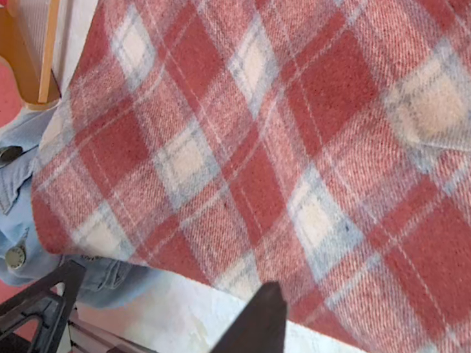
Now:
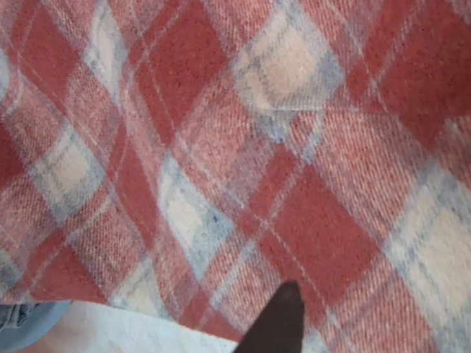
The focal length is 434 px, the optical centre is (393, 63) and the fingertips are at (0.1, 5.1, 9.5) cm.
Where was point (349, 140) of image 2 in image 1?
out of view
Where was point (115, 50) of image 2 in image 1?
[267, 66]
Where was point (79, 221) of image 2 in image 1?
[189, 210]
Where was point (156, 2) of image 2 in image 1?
[309, 30]
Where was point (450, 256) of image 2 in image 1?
out of view
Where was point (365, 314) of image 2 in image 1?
out of view
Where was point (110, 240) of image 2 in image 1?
[213, 232]
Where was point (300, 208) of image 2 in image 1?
[433, 232]
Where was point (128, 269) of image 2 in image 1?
[229, 262]
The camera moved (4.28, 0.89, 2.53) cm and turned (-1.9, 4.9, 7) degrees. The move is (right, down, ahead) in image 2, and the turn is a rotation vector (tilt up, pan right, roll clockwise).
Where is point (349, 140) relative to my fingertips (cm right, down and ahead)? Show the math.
Match in image 1: out of view, so can't triangulate
Depth ≈ 13.6 cm
Right of the camera = (x − centre x) × depth ÷ focal length = (349 − 393) × 13.6 ÷ 434 = -1.4 cm
Down from the camera = (y − centre y) × depth ÷ focal length = (140 − 63) × 13.6 ÷ 434 = 2.4 cm
Offset = (right, down, depth) − fingertips = (-1.4, 2.4, 13.6) − (0.1, 5.1, 9.5) = (-1.5, -2.7, 4.1) cm
Would closing now pinch that exact spot? no
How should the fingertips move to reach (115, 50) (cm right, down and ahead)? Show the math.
Match in image 1: (267, 66)
Lens distortion: small
Without the rotation = (267, 66) rotated by (1.9, -4.9, -7) degrees = (226, 70)
Disparity in x = 226 − 115 = 111 px
Pixels from centre = 226 − 393 = -167 px
Depth = (focal length × move right − pixels from centre × move ahead) ÷ disparity = (434 × 4.28 − (-167) × 2.53) ÷ 111 = (1857.52 − (-422.51)) ÷ 111 = 2280.03 ÷ 111 = 20.5 cm
Right of the camera = (x − centre x) × depth ÷ focal length = (115 − 393) × 20.5 ÷ 434 = -13.1 cm
Down from the camera = (y − centre y) × depth ÷ focal length = (50 − 63) × 20.5 ÷ 434 = -0.6 cm
Offset = (right, down, depth) − fingertips = (-13.1, -0.6, 20.5) − (0.1, 5.1, 9.5) = (-13.2, -5.7, 11.0) cm
Would closing now pinch that exact spot? no
